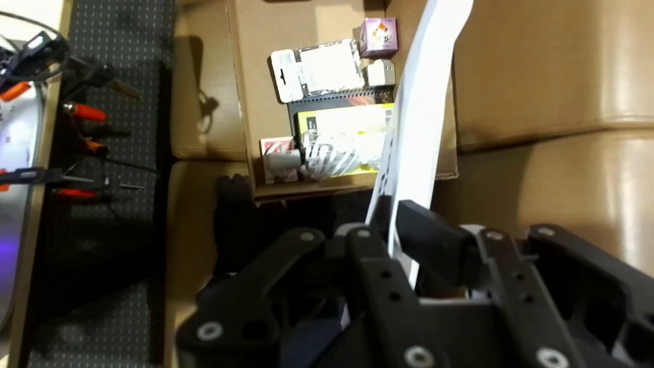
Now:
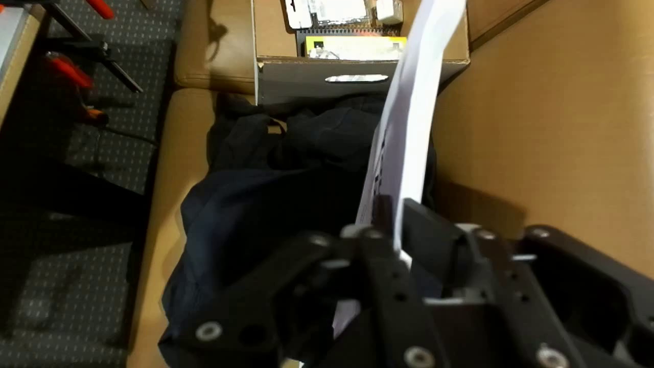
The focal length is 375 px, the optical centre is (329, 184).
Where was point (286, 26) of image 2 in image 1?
[277, 99]
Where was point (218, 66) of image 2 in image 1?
[213, 139]
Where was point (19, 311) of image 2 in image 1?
[55, 336]
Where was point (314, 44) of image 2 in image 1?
[307, 120]
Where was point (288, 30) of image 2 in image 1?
[280, 102]
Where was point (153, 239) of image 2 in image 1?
[172, 313]
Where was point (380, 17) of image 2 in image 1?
[371, 84]
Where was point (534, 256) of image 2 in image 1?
on the gripper
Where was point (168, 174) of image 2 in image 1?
[178, 252]
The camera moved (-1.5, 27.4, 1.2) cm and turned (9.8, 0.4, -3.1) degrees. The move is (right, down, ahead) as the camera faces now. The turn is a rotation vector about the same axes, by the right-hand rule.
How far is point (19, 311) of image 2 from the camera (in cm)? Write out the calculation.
In image 1: (55, 336)
Lens distortion: small
Without the rotation = (55, 336) rotated by (-9.8, -0.4, 3.1) degrees = (16, 401)
Shift in y = 401 - 311 = 90 px
Pixels from centre = 401 - 184 = 217 px
Depth = (focal length * move down - pixels from centre * move ahead) / shift = (375 * 27.4 - 217 * 1.2) / 90 = (10275 - 260.4) / 90 = 10014.6 / 90 = 111.3 cm
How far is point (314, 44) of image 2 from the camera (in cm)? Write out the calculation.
In image 1: (307, 120)
Lens distortion: small
Without the rotation = (307, 120) rotated by (-9.8, -0.4, 3.1) degrees = (306, 184)
Shift in y = 184 - 44 = 140 px
Pixels from centre = 184 - 184 = 0 px
Depth = (focal length * move down - pixels from centre * move ahead) / shift = (375 * 27.4 - 0 * 1.2) / 140 = (10275 - 0) / 140 = 10275 / 140 = 73.4 cm
